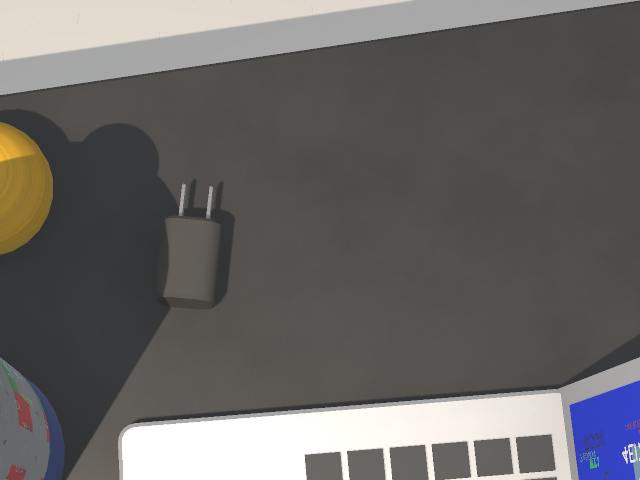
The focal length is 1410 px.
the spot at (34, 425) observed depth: 56.9 cm
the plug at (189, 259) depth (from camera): 63.7 cm
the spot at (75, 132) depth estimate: 67.8 cm
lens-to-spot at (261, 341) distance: 65.5 cm
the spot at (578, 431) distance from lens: 62.1 cm
